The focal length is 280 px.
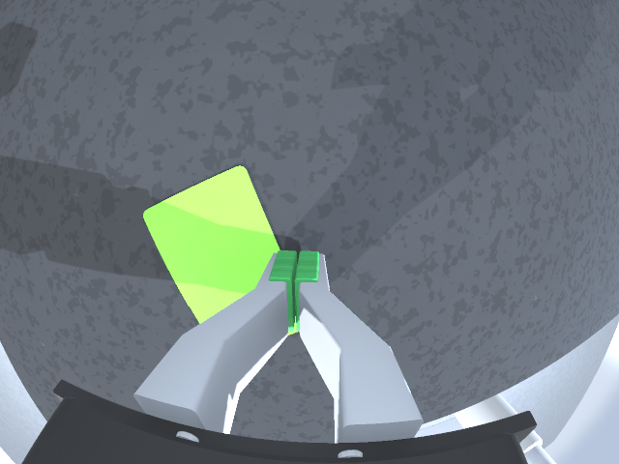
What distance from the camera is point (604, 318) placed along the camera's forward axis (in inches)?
8.16

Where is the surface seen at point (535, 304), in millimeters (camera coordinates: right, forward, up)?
(180, 164, -58)

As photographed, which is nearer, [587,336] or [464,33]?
[464,33]

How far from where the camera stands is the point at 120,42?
0.302 ft

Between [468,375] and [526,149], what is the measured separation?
0.167m

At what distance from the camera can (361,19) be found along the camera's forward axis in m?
0.106

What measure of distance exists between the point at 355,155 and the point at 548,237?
0.163 meters

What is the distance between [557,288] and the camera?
6.56 inches

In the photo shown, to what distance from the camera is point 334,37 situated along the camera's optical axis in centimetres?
10.7

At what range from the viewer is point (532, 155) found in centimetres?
13.5

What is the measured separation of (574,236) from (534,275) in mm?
64

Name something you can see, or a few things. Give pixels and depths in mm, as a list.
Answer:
- card (214,241): 121 mm

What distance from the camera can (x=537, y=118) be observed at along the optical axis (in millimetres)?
130

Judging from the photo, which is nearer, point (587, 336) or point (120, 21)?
point (120, 21)

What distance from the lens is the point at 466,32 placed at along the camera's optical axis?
113mm

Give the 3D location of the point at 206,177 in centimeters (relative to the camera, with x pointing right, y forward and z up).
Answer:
(-4.5, 11.5, 2.4)

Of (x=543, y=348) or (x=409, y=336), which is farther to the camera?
(x=543, y=348)

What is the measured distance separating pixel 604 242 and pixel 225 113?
0.352 metres
